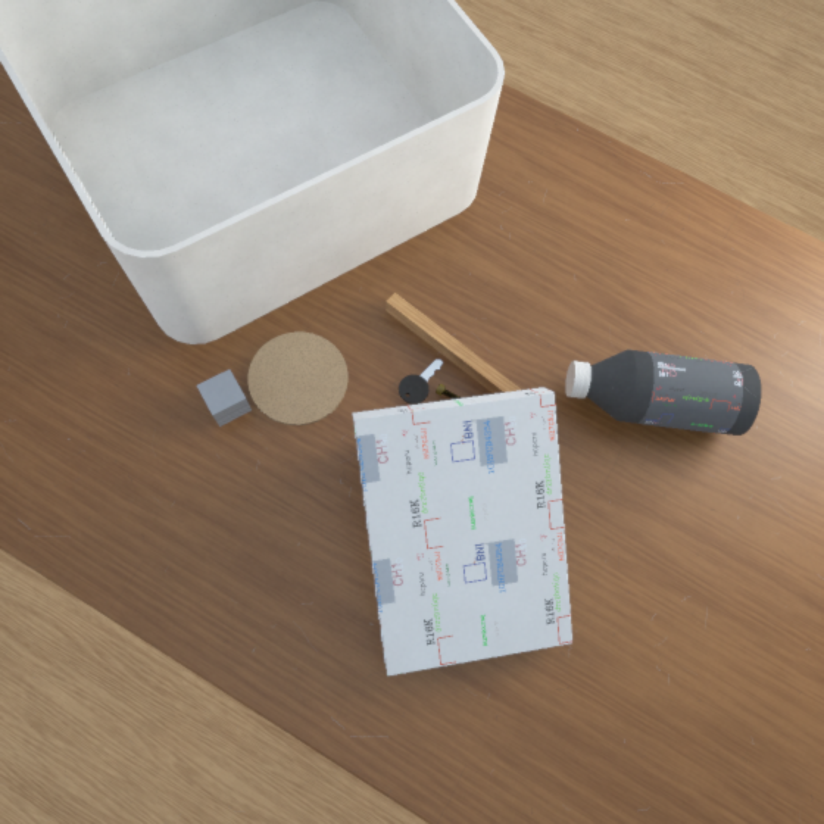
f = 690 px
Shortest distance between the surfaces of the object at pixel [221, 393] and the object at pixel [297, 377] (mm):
5 millimeters
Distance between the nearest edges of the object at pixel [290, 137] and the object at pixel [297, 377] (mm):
26 millimeters
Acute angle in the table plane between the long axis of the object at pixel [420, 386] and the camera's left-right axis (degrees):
67°
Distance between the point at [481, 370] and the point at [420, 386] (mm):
55 millimeters
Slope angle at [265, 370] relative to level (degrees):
0°
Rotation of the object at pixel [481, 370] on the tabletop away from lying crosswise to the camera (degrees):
39°
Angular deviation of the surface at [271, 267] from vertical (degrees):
0°
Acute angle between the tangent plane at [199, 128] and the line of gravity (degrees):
90°
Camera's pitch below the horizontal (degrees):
71°
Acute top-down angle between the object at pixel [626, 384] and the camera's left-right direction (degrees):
6°
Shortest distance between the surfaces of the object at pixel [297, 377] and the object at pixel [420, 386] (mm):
44 millimeters
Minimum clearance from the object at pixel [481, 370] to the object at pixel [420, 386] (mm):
6 millimeters
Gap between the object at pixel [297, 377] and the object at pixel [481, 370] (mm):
58 millimeters
